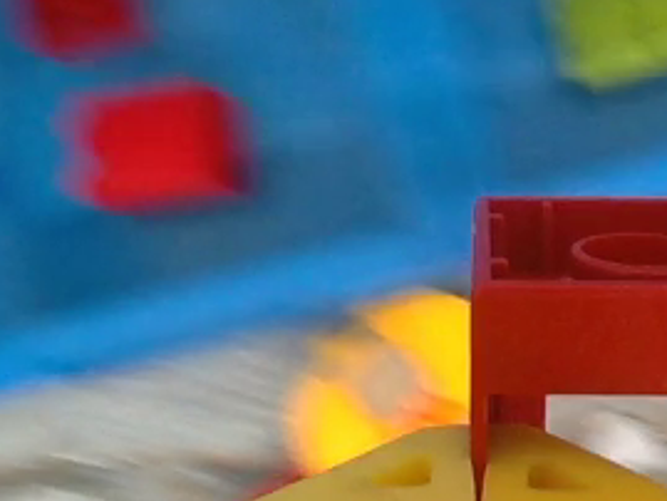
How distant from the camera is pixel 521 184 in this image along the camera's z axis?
0.296 metres

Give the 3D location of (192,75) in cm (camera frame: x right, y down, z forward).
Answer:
(-4.5, -5.7, 32.0)

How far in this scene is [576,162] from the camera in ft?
0.971

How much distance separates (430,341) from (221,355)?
0.075 metres

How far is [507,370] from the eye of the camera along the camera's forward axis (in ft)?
0.256

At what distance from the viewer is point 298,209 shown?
1.019ft

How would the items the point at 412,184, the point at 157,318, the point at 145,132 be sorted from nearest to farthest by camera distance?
the point at 412,184 < the point at 157,318 < the point at 145,132

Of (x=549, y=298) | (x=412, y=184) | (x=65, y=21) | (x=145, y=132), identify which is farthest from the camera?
(x=65, y=21)

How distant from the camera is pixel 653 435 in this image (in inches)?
11.38

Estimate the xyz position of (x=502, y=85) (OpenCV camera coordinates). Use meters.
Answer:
(0.053, -0.052, 0.301)

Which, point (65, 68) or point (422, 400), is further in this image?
point (65, 68)

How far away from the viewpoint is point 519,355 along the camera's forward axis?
0.078m

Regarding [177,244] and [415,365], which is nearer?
[415,365]

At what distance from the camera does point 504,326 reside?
0.077m

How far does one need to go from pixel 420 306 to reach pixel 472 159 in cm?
6.5

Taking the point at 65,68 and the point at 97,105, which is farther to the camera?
the point at 65,68

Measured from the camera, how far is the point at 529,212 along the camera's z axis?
10.5 centimetres

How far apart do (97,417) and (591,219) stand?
246mm

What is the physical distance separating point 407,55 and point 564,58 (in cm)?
11.8

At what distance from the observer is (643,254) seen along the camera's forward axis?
0.093 m

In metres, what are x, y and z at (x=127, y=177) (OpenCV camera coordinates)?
(-0.058, -0.022, 0.289)

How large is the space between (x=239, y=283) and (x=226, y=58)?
0.094 m

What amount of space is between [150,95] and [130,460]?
113 mm
